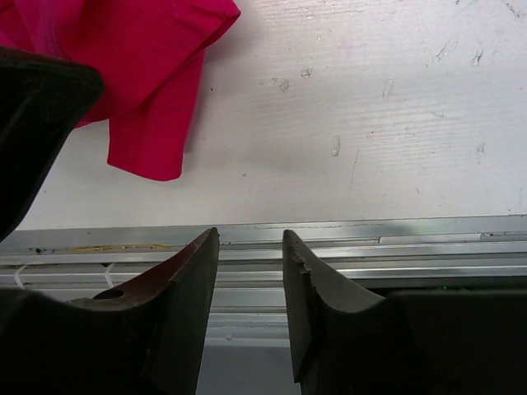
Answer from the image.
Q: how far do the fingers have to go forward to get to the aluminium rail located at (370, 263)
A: ~46 mm
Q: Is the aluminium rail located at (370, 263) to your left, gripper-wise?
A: No
